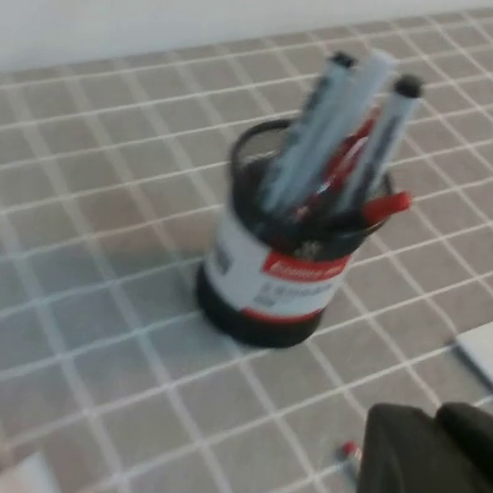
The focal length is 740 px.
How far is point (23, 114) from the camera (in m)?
0.579
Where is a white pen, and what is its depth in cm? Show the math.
Location: (285, 170)
Opposite edges: (261, 207), (346, 55)
Apparent span = √((346 − 261)² + (207 − 55)²) = 174 px
True span ≈ 8.2 cm
Depth = focal length × true span / apparent span = 740 × 8.2 / 174 = 34.9 cm
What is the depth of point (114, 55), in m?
0.651
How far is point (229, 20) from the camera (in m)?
0.680
